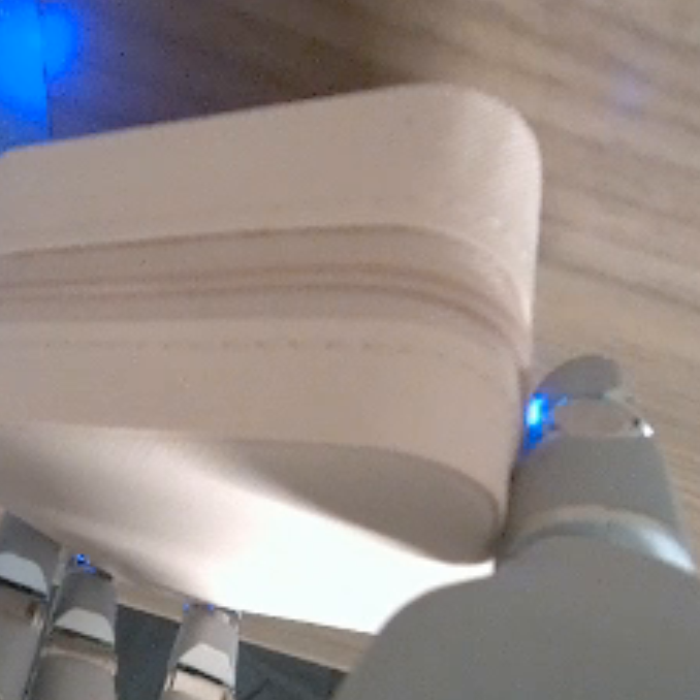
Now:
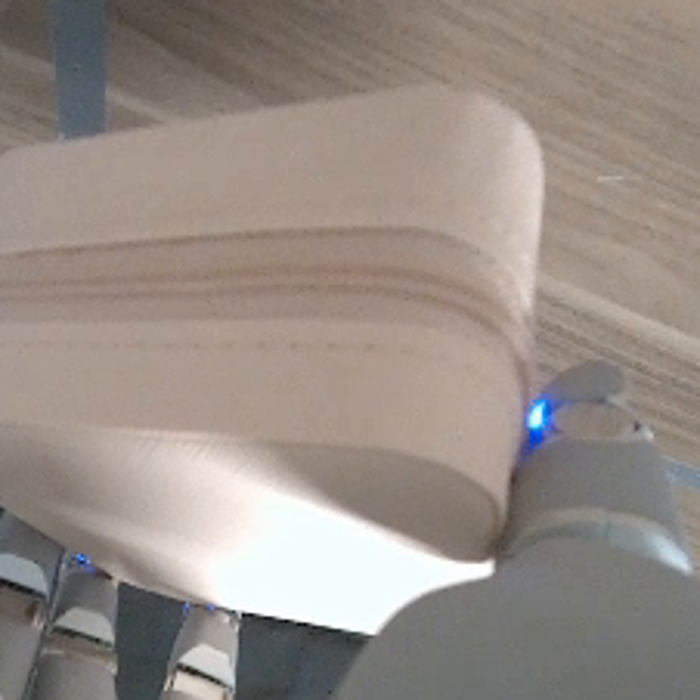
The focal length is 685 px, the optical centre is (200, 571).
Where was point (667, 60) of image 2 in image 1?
[637, 372]
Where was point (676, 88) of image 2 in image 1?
[648, 392]
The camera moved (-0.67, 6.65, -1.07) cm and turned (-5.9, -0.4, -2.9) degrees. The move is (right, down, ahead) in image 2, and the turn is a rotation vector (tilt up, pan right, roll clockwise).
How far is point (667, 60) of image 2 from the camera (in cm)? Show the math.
Same point in image 1: (637, 372)
Lens distortion: small, but non-square pixels can throw off triangulation
Estimated depth ≈ 18.5 cm
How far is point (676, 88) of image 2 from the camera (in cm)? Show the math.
Same point in image 1: (648, 392)
Lens distortion: small, but non-square pixels can throw off triangulation
Estimated depth ≈ 19.1 cm
